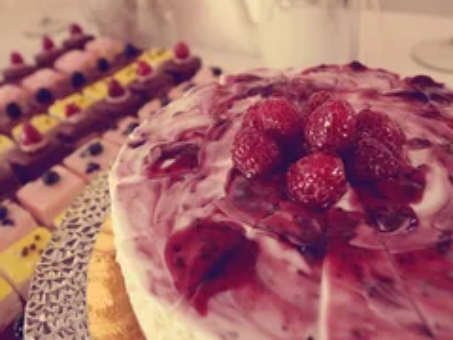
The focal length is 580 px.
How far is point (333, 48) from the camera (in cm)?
43.1
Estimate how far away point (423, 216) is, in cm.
22.8
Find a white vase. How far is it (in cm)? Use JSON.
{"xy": [308, 29], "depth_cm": 42.0}
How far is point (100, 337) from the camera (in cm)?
25.4
